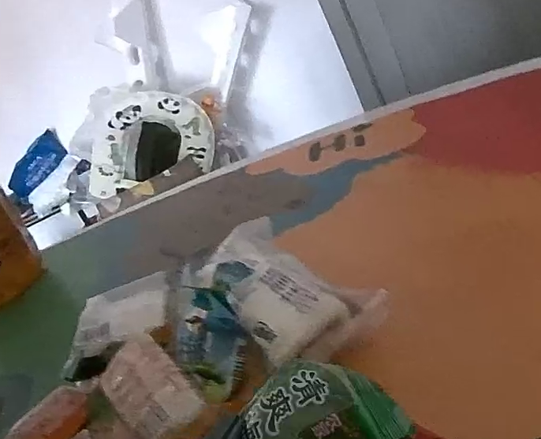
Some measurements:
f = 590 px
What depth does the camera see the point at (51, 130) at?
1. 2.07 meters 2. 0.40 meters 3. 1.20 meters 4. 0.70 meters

1

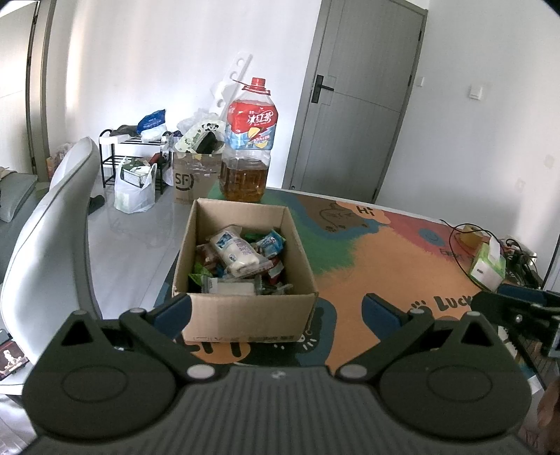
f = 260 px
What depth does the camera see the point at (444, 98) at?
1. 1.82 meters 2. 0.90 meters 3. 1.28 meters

3

